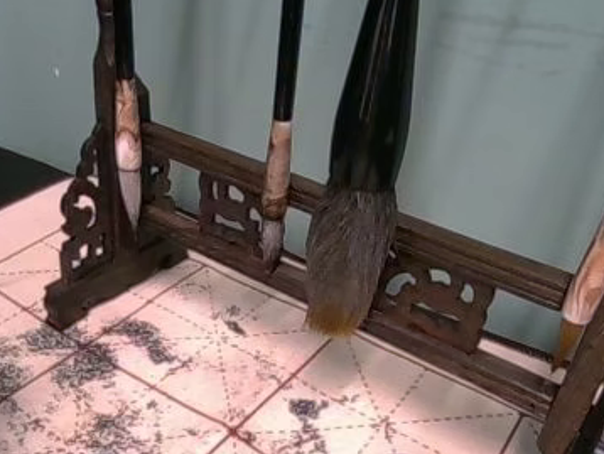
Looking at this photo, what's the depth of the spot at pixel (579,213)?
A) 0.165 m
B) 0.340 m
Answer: B) 0.340 m
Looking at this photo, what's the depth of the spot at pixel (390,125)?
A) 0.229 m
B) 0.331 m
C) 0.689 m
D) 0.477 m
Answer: A) 0.229 m
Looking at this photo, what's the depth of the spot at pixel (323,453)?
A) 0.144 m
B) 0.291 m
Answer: B) 0.291 m
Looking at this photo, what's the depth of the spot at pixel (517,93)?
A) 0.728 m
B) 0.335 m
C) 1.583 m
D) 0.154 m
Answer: B) 0.335 m
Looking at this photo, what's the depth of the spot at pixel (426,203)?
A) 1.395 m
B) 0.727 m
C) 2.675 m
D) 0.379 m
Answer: D) 0.379 m
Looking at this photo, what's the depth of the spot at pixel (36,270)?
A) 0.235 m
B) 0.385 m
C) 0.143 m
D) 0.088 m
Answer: B) 0.385 m
